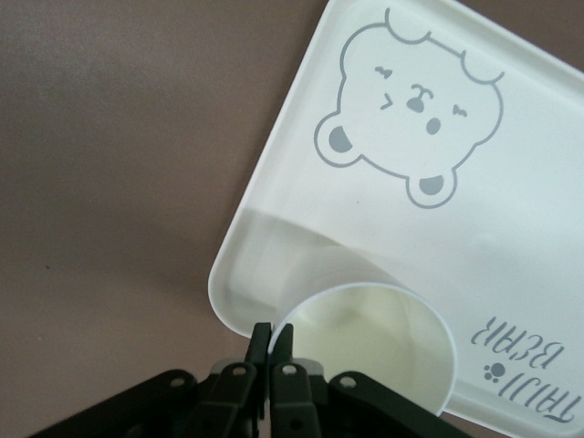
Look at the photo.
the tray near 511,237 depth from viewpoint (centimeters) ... 23
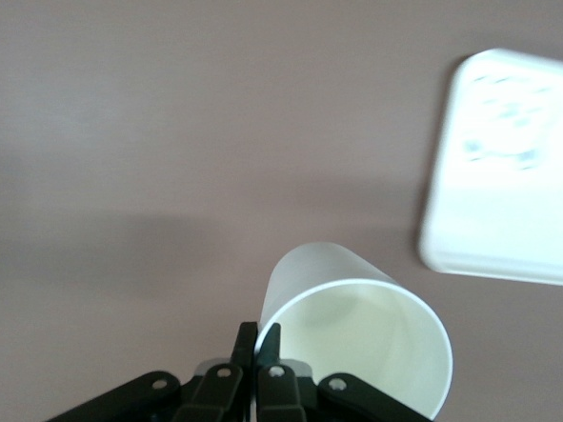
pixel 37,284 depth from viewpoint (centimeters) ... 34
